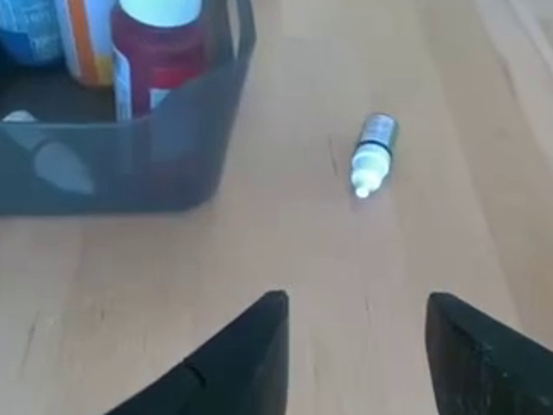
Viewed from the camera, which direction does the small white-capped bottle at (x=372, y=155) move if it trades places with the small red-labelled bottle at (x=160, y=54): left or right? left
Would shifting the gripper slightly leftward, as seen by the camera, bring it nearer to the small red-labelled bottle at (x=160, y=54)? yes
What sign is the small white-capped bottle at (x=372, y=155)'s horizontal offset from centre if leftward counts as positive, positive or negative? negative
